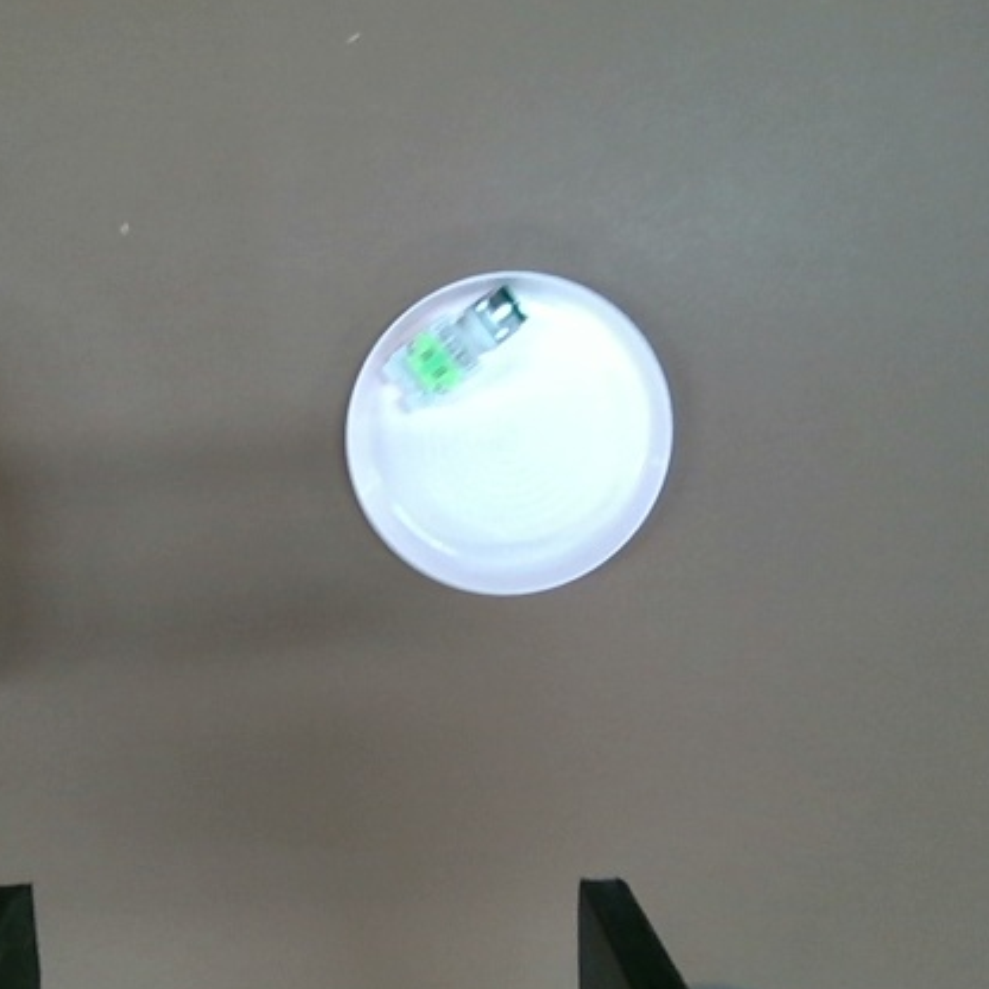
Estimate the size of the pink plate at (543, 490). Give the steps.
Actual size ≈ 18.7 cm
Edges: (345, 433), (671, 433)
Size in pixels = 671 − 345 = 326 px
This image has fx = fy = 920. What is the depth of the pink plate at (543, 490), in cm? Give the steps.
Distance = focal length × actual size / size in pixels = 920 × 18.7 / 326 = 52.8 cm
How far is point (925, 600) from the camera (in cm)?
54.0
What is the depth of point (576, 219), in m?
0.512
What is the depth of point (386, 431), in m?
0.550
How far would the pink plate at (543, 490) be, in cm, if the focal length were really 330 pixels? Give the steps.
Distance = focal length × actual size / size in pixels = 330 × 18.7 / 326 = 18.9 cm
